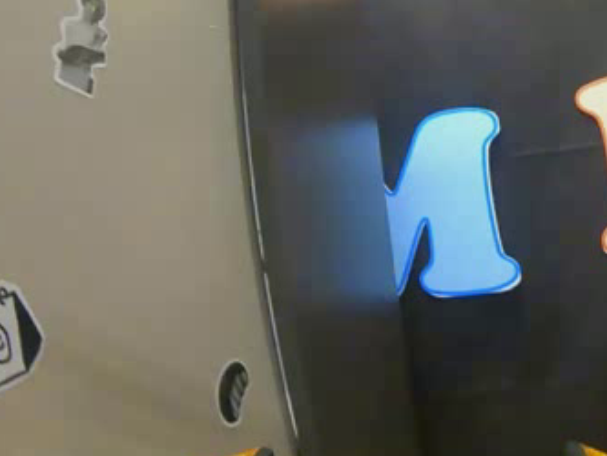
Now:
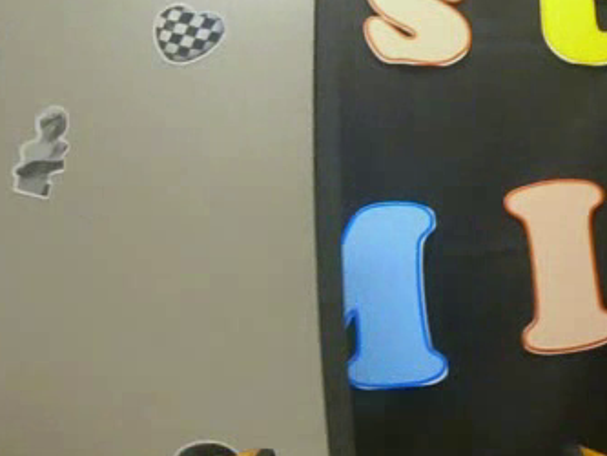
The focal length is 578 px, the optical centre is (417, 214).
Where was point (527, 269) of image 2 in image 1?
[603, 167]
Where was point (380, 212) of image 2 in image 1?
[444, 119]
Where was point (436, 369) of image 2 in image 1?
[509, 275]
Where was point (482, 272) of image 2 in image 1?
[552, 174]
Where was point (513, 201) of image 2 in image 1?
[584, 98]
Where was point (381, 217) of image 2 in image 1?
[446, 124]
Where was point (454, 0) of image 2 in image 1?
out of view
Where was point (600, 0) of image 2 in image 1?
out of view
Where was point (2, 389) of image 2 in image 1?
[37, 302]
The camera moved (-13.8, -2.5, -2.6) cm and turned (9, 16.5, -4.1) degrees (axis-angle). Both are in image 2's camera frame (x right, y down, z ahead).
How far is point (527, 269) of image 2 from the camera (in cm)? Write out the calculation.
In image 1: (603, 167)
Lens distortion: too large to triangulate
Depth ~ 86.6 cm
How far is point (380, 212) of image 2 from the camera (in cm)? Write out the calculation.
In image 1: (444, 119)
Lens distortion: too large to triangulate
Depth ~ 84.8 cm
